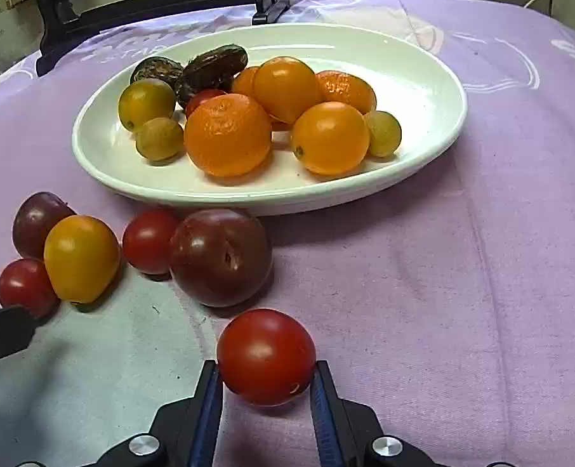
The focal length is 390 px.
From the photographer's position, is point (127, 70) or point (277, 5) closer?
point (127, 70)

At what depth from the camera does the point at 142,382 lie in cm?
13.8

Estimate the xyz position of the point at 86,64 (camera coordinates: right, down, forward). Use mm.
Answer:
(-248, -221, 415)

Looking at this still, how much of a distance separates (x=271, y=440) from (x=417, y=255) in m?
0.102

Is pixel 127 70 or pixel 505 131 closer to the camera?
pixel 505 131

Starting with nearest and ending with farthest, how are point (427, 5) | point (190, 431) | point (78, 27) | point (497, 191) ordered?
point (190, 431)
point (497, 191)
point (427, 5)
point (78, 27)

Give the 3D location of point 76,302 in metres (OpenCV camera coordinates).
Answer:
(-0.102, 0.032, 0.167)

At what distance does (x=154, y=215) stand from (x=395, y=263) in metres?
0.109

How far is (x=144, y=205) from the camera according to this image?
210 millimetres

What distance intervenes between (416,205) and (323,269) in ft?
0.207

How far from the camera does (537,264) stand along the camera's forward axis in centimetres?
15.8

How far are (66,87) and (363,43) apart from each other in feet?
1.063

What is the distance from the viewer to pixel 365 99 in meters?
0.213

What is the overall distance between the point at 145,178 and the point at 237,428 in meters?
0.150

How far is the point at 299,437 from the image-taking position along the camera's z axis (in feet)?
0.391

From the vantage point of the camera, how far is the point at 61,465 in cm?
11.1

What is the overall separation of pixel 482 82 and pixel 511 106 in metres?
0.039

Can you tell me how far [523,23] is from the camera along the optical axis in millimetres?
397

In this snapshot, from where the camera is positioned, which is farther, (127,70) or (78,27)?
(78,27)

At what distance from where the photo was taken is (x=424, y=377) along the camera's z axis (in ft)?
0.426

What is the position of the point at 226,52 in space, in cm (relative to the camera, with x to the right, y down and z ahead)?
(-3.7, -11.6, 22.7)

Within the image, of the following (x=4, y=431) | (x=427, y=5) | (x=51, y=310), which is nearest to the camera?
(x=4, y=431)

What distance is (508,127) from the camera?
0.765ft
